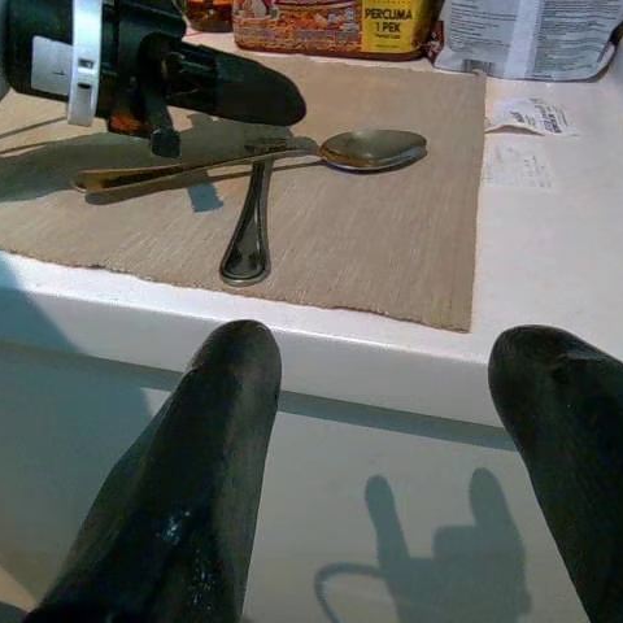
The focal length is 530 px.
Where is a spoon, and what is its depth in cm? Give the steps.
Pixel: (364, 149)
Endpoints: (75, 175), (425, 145)
Apparent span = √((425 − 75)² + (175 − 145)²) = 351 px
True span ≈ 19.8 cm
Depth = focal length × true span / apparent span = 530 × 19.8 / 351 = 29.9 cm
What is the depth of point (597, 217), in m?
0.270
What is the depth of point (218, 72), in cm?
24.6
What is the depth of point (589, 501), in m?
0.069
